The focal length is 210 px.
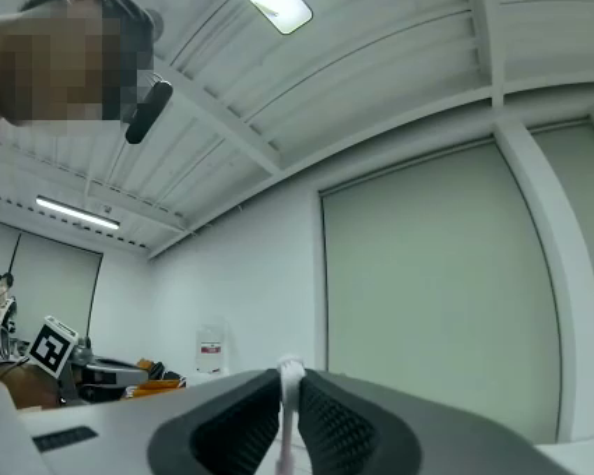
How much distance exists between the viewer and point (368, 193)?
5.750ft

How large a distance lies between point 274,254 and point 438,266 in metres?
1.301

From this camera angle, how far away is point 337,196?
1933 mm

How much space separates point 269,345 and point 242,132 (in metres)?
1.745

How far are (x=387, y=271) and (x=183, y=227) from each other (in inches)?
110.81

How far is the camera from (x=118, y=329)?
3013 millimetres

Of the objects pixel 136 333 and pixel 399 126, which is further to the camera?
pixel 136 333

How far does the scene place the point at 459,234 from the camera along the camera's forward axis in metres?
1.226

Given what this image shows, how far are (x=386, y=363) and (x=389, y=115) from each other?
175.7 centimetres

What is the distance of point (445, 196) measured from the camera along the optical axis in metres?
1.364

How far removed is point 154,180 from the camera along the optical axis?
2.185 meters

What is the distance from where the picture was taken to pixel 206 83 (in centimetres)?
131.7

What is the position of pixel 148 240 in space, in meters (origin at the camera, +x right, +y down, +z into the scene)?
(-2.919, 0.003, 3.653)

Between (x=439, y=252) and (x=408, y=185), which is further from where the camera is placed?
(x=408, y=185)

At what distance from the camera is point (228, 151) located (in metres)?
1.940

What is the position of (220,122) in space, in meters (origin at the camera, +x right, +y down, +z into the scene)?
(-0.549, -0.856, 1.422)

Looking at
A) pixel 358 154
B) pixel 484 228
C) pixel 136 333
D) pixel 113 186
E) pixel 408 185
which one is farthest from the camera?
pixel 136 333

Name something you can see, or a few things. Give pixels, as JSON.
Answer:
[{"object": "toothbrush", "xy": [287, 467]}]
